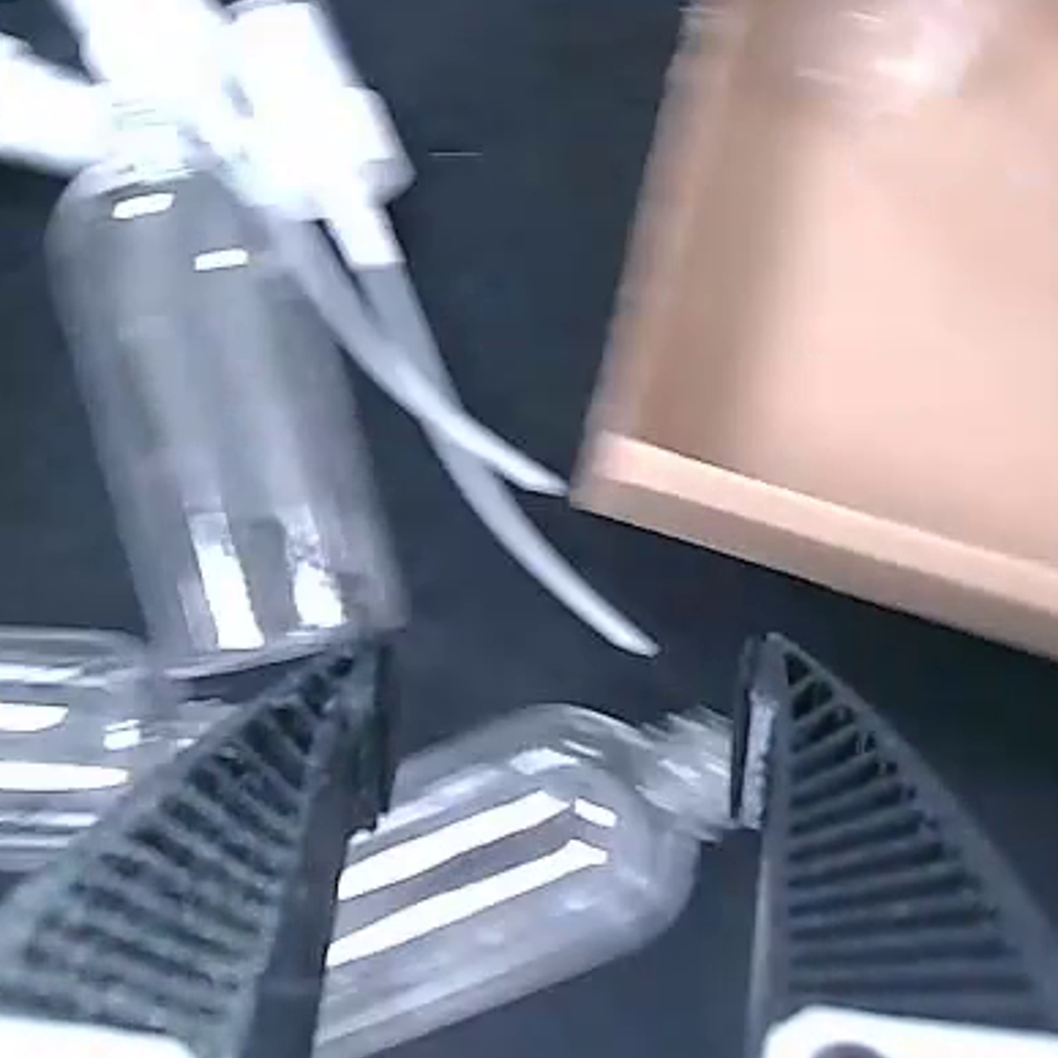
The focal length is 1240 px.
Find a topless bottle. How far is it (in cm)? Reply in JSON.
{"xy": [470, 873], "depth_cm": 23.0}
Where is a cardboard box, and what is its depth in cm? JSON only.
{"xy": [884, 560], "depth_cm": 18.5}
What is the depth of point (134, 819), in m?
0.102
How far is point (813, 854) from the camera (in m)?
0.098
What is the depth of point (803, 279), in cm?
24.9
